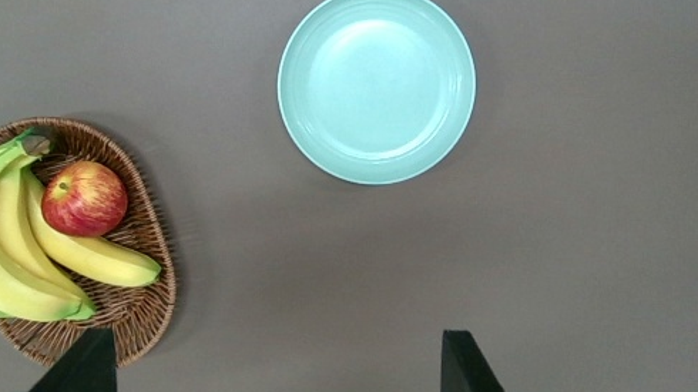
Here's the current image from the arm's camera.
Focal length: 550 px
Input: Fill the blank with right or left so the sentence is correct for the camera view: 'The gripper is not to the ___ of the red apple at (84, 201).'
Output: left
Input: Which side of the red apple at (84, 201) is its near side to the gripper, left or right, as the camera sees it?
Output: right
